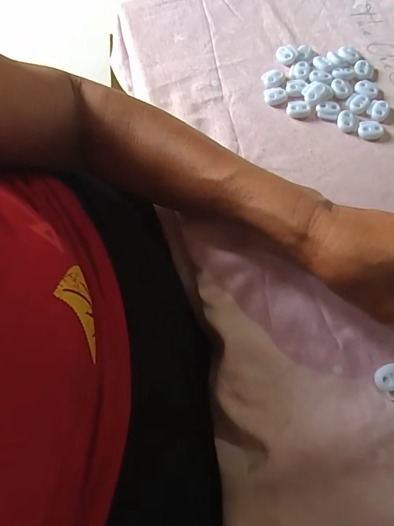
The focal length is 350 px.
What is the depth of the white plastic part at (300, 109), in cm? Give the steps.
Edge pixels: (285, 110), (311, 110)
True size ~ 2.4 cm
Size in pixels = 311 - 285 = 26 px
Distance = focal length * true size / size in pixels = 350 * 2.4 / 26 = 32.3 cm
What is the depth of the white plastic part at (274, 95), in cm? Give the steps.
Edge pixels: (263, 95), (287, 95)
True size ~ 2.3 cm
Size in pixels = 287 - 263 = 24 px
Distance = focal length * true size / size in pixels = 350 * 2.3 / 24 = 33.5 cm
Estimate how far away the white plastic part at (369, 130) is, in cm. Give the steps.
Edge pixels: (357, 131), (384, 131)
True size ~ 2.5 cm
Size in pixels = 384 - 357 = 27 px
Distance = focal length * true size / size in pixels = 350 * 2.5 / 27 = 32.4 cm
